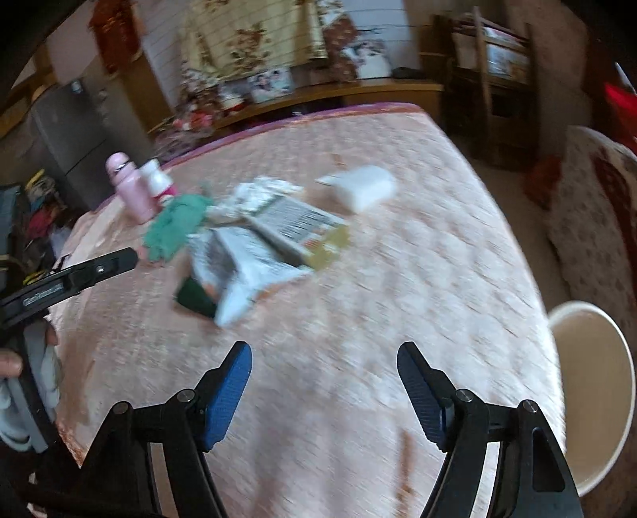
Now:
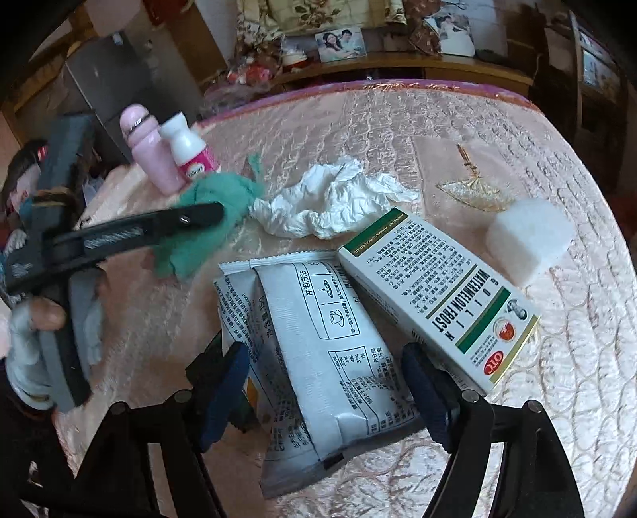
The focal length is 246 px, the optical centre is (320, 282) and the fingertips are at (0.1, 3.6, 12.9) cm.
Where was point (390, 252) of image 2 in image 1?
[272, 212]
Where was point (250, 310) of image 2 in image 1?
[209, 248]
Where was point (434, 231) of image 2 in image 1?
[294, 199]
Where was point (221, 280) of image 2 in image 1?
[194, 237]
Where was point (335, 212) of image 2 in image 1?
[249, 201]
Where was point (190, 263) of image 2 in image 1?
[172, 246]
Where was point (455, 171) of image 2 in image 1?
[328, 170]
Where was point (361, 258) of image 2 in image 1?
[258, 217]
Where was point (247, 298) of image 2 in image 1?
[208, 242]
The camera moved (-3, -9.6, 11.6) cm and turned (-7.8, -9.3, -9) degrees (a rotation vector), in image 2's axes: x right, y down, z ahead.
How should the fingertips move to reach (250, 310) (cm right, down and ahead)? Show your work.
Match in image 1: (209, 248)
Lens distortion: too large to triangulate
Estimated depth ≈ 11.7 cm
Right of the camera ≈ -3.5 cm
Down from the camera ≈ 1.4 cm
From the fingertips = (right, down, depth) - fingertips = (-3.5, 1.4, 11.7) - (0.1, 3.6, 12.9) = (-3.6, -2.2, -1.2) cm
Would the fingertips close on that exact spot? no
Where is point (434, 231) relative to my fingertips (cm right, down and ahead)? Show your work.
Match in image 1: (294, 199)
Lens distortion: too large to triangulate
Estimated depth ≈ 11.9 cm
Right of the camera ≈ 6.1 cm
Down from the camera ≈ -2.7 cm
From the fingertips = (right, down, depth) - fingertips = (6.1, -2.7, 11.9) - (0.1, 3.6, 12.9) = (6.0, -6.3, -1.0) cm
Would the fingertips close on that exact spot? no
